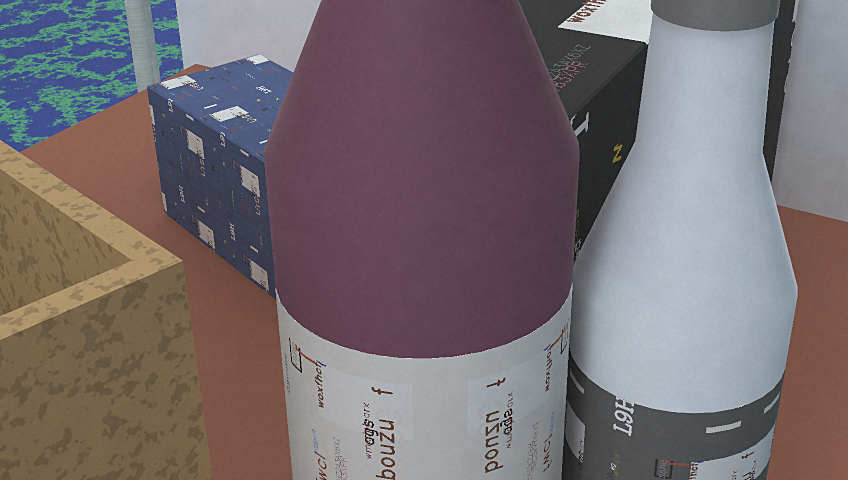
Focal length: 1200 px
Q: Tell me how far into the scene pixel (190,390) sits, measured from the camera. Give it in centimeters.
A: Around 29.2 cm
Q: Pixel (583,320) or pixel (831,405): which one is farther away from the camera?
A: Pixel (831,405)
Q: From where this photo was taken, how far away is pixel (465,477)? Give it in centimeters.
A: Around 29.5 cm
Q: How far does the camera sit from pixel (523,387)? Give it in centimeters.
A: Around 29.0 cm
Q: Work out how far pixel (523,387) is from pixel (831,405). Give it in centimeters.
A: Around 25.5 cm
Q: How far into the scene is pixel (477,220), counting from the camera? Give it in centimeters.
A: Around 25.9 cm
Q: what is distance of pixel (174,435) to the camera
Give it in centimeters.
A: Around 29.4 cm
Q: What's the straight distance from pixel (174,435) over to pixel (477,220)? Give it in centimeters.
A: Around 9.6 cm
